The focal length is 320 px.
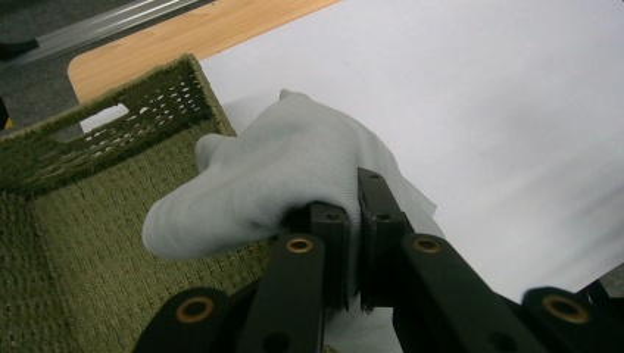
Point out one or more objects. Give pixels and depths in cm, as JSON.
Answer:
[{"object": "grey garment", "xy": [295, 172], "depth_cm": 9.5}]

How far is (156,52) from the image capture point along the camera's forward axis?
45.1cm

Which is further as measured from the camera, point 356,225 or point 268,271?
point 356,225

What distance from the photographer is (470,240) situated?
1.313 ft

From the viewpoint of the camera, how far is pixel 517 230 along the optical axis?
40.6 centimetres

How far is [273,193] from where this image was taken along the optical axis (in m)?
0.095

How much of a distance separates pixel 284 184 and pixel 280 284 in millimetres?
38

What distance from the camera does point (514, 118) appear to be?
44.1cm

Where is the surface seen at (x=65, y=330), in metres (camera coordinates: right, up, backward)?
(-0.265, -0.165, -0.340)

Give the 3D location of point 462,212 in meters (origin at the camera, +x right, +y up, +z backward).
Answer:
(0.193, -0.046, -0.408)

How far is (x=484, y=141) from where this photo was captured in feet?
1.414

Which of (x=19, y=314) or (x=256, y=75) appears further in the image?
(x=256, y=75)

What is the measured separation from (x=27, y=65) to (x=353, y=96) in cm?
127.2

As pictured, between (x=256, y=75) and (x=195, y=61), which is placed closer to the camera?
(x=195, y=61)

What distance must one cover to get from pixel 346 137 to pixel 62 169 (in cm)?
38.3

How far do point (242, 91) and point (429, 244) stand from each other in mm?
397

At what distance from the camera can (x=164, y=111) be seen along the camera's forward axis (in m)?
0.363

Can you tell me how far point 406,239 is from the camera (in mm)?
74
